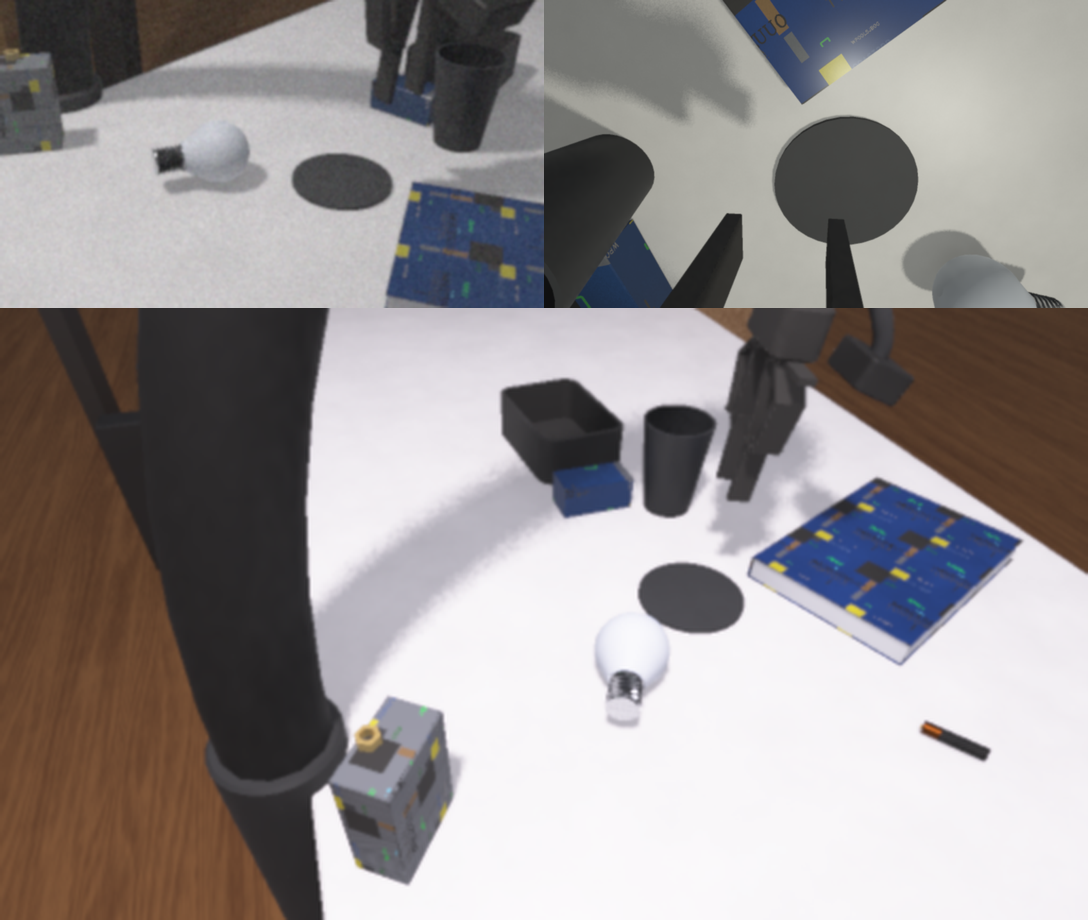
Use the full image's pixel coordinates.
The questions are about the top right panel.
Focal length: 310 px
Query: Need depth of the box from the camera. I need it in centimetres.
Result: ~19.9 cm
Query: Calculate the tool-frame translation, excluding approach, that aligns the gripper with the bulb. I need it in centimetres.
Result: Right 11.2 cm, then down 7.0 cm
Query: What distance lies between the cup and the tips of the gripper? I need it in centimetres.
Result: ~9.3 cm
